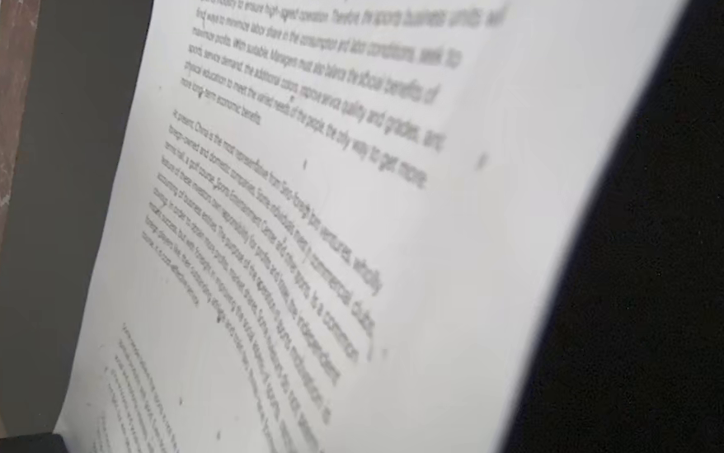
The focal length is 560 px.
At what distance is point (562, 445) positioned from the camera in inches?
3.92

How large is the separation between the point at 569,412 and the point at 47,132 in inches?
11.16

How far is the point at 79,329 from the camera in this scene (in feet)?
0.778

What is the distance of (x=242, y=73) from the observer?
16.0 centimetres

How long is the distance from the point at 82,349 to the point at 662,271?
0.735ft

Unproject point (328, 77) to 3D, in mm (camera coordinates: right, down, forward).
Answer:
(-9, -32, 131)

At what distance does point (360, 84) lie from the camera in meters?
0.122

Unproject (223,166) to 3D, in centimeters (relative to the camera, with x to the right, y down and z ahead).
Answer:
(-4.2, -1.6, 16.3)

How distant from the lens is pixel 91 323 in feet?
0.749

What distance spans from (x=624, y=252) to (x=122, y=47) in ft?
0.677

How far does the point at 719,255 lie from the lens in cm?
8.8

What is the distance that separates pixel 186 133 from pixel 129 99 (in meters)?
0.053

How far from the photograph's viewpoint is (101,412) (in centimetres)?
21.7

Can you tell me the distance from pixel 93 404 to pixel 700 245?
221 mm

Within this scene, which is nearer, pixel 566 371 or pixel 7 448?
pixel 566 371

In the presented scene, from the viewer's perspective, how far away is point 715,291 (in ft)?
0.288

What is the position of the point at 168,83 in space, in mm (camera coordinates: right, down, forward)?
(-70, -47, 193)

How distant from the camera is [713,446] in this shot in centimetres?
8.6
